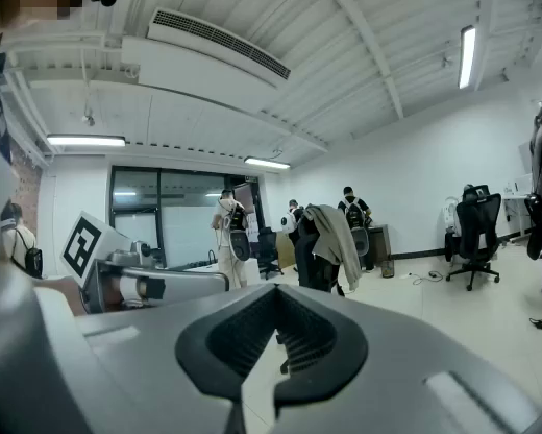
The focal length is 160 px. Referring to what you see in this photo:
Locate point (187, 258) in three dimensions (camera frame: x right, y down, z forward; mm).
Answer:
(-1658, 825, 2881)

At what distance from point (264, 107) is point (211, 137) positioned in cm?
111.9

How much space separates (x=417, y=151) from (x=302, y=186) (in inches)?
106.05

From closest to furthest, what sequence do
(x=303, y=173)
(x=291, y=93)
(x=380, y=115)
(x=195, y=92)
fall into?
(x=195, y=92) < (x=291, y=93) < (x=380, y=115) < (x=303, y=173)

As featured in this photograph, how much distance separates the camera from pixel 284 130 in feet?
7.995

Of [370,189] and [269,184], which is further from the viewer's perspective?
[269,184]

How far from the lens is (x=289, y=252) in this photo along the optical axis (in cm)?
407.2

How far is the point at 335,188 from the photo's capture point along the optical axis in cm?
335.8

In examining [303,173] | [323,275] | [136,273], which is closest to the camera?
[136,273]

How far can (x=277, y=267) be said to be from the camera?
11.730 feet

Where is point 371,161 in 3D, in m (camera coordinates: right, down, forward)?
(2.016, -1.105, 2.698)

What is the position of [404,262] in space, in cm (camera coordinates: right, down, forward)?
(237.3, 84.2, 223.5)

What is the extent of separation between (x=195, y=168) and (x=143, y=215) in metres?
1.425

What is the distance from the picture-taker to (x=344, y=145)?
3088 millimetres

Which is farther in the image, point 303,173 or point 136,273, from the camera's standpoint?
point 303,173

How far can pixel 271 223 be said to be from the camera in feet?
13.039

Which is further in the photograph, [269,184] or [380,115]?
[269,184]

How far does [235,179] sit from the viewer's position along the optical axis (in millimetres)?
3887

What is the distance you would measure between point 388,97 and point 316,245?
294.9 centimetres

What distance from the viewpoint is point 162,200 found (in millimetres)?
2754

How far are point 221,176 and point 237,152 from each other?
751mm

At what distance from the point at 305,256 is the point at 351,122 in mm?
3106

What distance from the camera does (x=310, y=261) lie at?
811 millimetres
